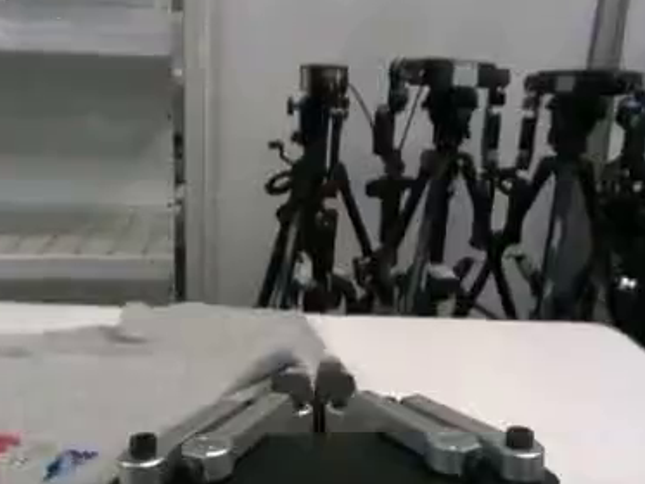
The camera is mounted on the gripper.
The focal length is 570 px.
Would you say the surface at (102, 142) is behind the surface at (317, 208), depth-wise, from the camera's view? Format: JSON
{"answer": true}

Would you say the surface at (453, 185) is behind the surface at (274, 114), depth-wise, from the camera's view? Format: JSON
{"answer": false}

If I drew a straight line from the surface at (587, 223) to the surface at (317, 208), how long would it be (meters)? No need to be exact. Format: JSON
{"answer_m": 0.6}

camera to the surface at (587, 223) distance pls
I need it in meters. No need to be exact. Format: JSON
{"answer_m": 1.2}

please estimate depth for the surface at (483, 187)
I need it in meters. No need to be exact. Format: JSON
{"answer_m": 1.2}

